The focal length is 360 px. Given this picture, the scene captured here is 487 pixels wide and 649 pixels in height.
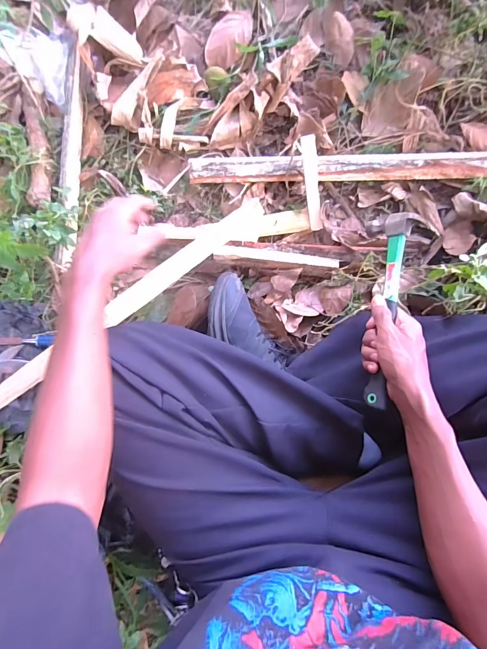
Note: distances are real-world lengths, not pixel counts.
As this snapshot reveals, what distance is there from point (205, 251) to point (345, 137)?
12.64 inches

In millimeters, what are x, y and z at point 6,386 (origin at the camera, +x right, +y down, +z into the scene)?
(-388, 102, 590)

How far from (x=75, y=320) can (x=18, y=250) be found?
0.632 feet

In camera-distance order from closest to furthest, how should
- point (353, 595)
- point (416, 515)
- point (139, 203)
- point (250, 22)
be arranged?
point (353, 595) → point (416, 515) → point (139, 203) → point (250, 22)

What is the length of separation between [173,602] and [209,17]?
96.0 cm

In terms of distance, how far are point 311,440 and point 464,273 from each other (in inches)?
12.02

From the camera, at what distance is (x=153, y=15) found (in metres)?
0.686

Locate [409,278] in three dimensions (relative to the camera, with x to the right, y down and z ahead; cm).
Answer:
(26.5, -7.3, 57.4)

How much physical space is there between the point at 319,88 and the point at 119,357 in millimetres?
581

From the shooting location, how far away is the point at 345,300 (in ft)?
1.855

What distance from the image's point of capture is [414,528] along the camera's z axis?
401 mm

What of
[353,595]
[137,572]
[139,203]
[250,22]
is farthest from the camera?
[250,22]

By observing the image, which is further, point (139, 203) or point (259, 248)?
point (259, 248)

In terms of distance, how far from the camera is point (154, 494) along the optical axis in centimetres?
44.5

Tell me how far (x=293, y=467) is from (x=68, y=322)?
355 mm

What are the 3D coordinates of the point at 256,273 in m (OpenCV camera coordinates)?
(0.022, -0.089, 0.628)

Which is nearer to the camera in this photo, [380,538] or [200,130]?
[380,538]

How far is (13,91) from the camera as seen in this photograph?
0.720 metres

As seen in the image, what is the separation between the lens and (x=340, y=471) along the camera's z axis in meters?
0.528

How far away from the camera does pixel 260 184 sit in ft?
2.134

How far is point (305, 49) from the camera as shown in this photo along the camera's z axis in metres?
0.614

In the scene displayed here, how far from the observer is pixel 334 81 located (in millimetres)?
621
